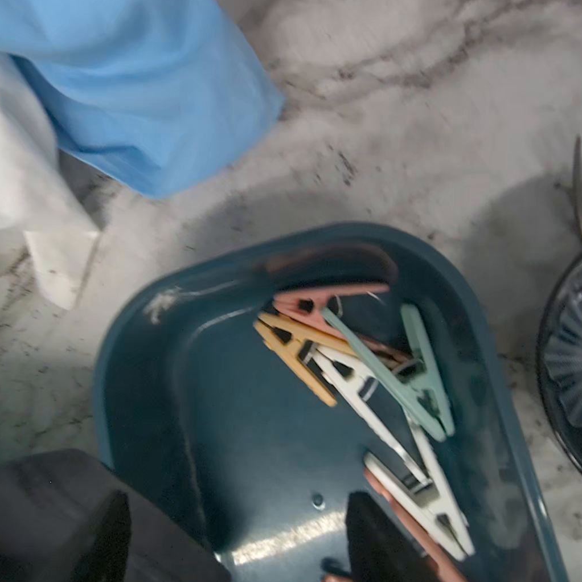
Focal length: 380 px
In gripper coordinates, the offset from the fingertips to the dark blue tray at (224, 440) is 0.010 meters to the left, 0.079 meters down and 0.102 meters forward.
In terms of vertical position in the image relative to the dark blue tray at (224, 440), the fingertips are further down.
